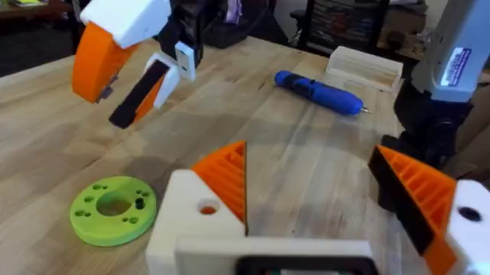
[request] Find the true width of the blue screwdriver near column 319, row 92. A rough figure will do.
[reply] 2 inches
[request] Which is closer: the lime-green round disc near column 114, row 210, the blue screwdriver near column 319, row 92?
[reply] the lime-green round disc
